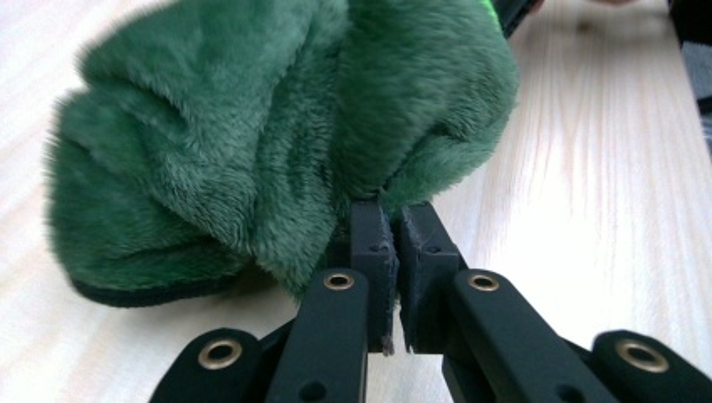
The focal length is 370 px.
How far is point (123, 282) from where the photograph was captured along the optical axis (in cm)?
10.8

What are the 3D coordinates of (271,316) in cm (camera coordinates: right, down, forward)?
(-3.1, 4.1, 13.1)

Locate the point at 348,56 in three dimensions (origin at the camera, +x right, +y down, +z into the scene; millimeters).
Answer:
(-2, -36, 90)

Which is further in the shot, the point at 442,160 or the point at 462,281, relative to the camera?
the point at 442,160

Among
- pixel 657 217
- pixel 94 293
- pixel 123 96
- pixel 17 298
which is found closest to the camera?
pixel 123 96

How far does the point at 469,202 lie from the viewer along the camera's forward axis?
0.161 meters

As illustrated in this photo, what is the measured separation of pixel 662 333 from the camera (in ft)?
0.434

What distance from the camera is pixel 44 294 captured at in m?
0.132

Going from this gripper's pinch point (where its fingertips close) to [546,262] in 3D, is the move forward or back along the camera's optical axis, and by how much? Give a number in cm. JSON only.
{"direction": "forward", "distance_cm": 3.3}

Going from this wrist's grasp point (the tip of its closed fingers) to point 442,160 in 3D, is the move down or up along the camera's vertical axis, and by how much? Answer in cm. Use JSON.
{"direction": "up", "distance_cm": 1.8}

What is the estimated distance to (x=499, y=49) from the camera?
8.6cm

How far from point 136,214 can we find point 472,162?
93mm

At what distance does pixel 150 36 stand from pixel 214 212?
0.151 feet

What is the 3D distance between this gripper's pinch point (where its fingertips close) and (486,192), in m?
0.072

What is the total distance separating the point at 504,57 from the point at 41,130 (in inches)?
8.24

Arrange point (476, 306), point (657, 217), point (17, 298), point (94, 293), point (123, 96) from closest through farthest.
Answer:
point (476, 306) < point (123, 96) < point (94, 293) < point (17, 298) < point (657, 217)

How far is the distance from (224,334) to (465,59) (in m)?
0.077

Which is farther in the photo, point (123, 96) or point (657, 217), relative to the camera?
point (657, 217)

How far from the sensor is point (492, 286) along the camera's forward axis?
0.070 m

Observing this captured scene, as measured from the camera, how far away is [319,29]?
0.092 meters

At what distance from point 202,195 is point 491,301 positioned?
0.078 m

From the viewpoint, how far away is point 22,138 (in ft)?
0.567

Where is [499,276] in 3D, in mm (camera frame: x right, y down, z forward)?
(29, 15, 73)

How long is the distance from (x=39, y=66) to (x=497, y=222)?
0.257 m

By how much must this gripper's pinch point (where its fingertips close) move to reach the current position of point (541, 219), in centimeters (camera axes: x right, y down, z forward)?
(7.1, 0.0, 4.4)

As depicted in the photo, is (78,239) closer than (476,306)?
No

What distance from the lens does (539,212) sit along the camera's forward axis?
160mm
